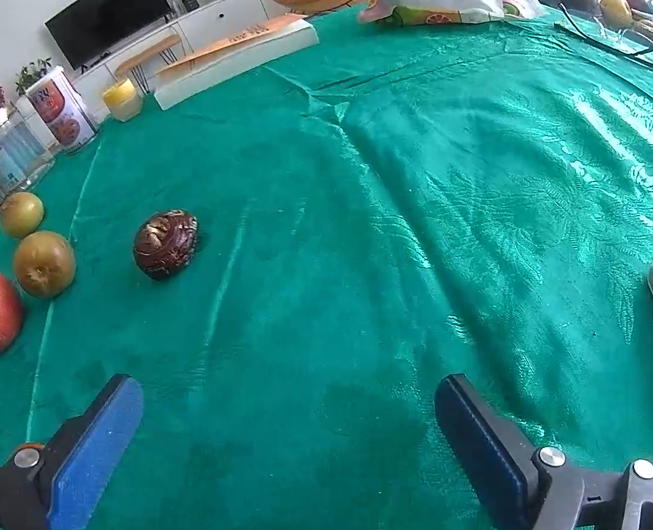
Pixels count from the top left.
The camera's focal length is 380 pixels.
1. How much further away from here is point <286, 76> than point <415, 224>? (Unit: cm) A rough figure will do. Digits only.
17
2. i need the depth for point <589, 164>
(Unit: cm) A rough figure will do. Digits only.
17
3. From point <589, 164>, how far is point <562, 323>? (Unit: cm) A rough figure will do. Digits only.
11
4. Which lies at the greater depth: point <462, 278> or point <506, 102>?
point <506, 102>
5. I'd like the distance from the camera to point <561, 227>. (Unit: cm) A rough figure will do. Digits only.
15
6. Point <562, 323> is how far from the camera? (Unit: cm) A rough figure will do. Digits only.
12
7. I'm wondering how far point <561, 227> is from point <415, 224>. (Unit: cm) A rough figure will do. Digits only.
7
